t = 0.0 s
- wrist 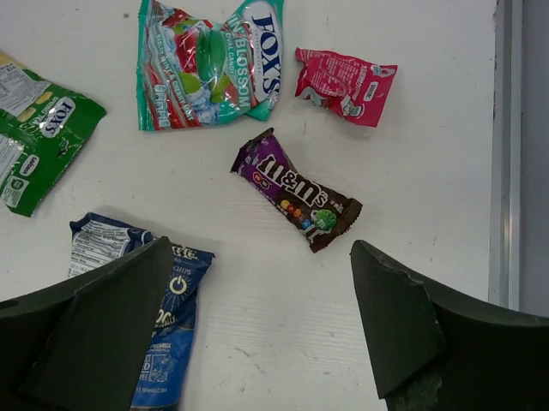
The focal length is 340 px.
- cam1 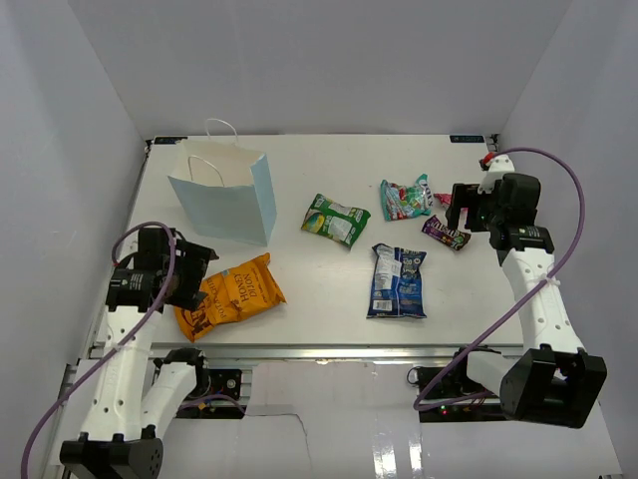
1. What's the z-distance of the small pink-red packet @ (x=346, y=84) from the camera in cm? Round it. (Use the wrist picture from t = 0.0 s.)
32 cm
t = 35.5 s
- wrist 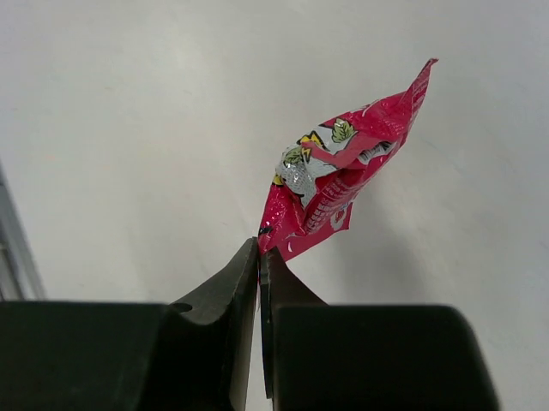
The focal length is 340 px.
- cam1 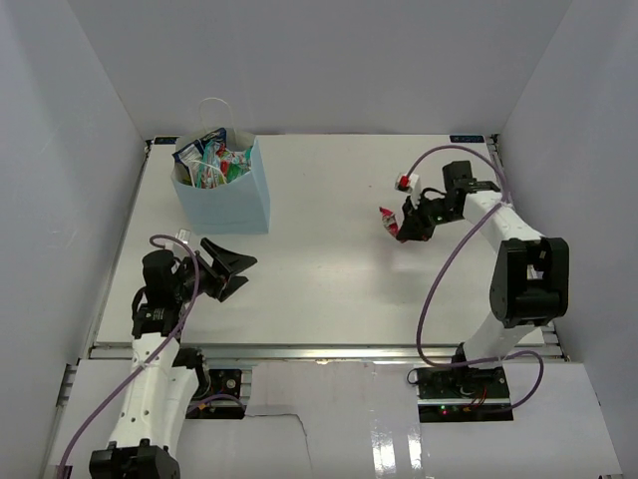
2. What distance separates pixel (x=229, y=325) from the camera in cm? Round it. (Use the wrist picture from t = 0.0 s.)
33 cm
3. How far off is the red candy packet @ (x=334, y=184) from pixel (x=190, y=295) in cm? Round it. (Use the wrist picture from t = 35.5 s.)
6 cm
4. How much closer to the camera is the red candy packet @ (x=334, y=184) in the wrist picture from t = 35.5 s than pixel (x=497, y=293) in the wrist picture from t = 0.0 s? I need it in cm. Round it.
20 cm
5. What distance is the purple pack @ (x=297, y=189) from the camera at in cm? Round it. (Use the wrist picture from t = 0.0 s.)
31 cm
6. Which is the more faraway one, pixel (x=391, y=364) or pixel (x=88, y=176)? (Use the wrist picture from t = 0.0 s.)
pixel (x=88, y=176)
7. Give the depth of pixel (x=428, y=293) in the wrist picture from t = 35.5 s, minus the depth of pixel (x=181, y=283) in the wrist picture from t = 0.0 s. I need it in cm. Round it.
-8 cm
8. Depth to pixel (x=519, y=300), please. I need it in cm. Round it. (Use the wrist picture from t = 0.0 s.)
32 cm
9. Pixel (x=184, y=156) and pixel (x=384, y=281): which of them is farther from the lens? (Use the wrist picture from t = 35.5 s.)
pixel (x=184, y=156)
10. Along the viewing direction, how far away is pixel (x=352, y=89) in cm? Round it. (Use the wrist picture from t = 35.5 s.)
23 cm
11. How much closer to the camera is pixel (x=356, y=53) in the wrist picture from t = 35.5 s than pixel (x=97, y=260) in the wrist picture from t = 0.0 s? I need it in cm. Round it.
7 cm
